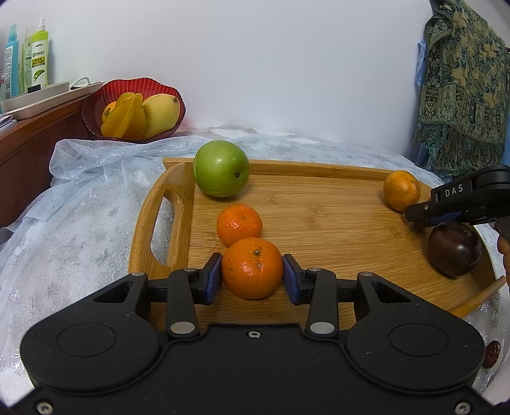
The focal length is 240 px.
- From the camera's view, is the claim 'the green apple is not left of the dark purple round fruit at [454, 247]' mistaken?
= yes
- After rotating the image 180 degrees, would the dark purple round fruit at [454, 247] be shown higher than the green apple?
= yes
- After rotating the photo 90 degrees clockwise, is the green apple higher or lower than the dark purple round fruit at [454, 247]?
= higher
